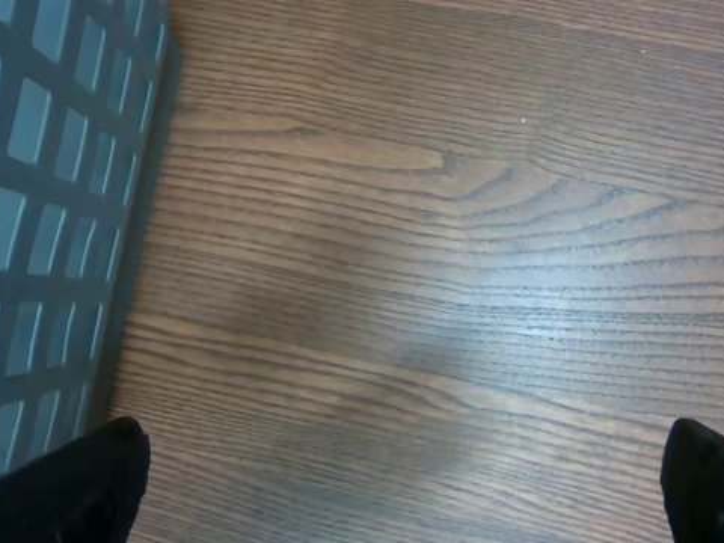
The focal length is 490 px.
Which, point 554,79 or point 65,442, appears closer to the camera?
point 65,442

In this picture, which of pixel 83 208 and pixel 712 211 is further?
pixel 712 211

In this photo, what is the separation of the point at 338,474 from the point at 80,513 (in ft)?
0.656

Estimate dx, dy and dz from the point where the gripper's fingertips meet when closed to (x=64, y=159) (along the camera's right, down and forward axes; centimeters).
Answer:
(-11.7, -7.6, 9.5)

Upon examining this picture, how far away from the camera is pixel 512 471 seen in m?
0.257

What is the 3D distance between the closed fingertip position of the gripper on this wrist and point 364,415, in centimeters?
17.7

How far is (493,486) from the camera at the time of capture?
0.257 metres

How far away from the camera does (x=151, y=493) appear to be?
272 mm

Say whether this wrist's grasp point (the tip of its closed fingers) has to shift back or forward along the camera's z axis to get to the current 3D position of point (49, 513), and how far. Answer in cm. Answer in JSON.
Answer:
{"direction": "back", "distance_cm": 2.2}

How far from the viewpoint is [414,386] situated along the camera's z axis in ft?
0.872

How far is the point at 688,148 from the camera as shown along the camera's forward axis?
0.266 metres

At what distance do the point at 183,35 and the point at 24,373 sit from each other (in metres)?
0.212

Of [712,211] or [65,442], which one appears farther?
[712,211]

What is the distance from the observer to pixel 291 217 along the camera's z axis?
0.924 ft

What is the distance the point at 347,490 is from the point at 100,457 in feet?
0.663

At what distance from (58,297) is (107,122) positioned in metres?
0.077

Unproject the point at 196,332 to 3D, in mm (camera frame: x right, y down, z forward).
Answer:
(-91, 34, 279)

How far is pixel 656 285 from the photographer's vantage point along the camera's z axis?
260mm

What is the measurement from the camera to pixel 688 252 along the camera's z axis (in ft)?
0.852

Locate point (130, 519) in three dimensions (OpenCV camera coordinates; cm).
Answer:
(-4.3, 4.6, 9.4)

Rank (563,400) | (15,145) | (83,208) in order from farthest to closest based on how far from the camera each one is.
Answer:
1. (563,400)
2. (83,208)
3. (15,145)

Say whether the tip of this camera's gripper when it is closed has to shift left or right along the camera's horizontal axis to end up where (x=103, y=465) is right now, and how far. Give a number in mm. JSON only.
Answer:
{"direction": "left", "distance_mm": 50}

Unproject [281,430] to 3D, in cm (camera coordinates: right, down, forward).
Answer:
(-4.3, 8.7, 27.0)

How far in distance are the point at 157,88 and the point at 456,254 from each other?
181 millimetres

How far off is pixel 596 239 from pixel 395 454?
0.163m

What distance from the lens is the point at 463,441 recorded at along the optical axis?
0.260 metres

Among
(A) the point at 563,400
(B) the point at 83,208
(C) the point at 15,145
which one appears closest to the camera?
(C) the point at 15,145
